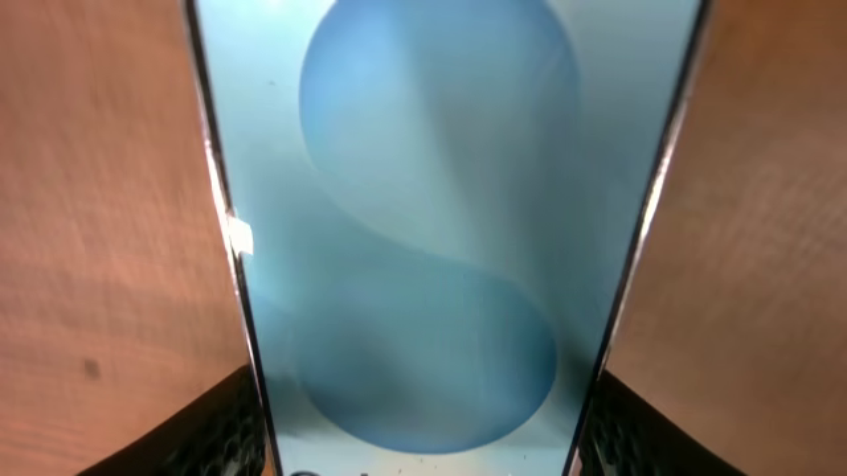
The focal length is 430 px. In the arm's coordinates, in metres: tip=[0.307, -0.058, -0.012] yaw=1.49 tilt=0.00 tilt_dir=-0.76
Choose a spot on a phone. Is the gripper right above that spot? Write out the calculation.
Phone: pixel (442, 131)
Where the gripper would land: (420, 375)
Offset right in the picture ≈ 0.002 m
Offset up in the picture ≈ 0.059 m
Picture right, in the arm's axes = (cos(yaw), sin(yaw)) = (cos(1.49), sin(1.49)) = (0.081, 0.997)
Picture up, in the arm's axes = (-sin(yaw), cos(yaw)) = (-0.997, 0.081)
Move = offset right * picture right + offset up * picture up = 0.002 * (0.081, 0.997) + 0.059 * (-0.997, 0.081) = (-0.059, 0.007) m
New position = tip + move = (0.307, -0.058) + (-0.059, 0.007) = (0.248, -0.051) m
Distance to move = sqrt((-0.059)^2 + 0.007^2) = 0.059 m
Lined up (within 0.02 m)? 0.059 >= 0.02, so no
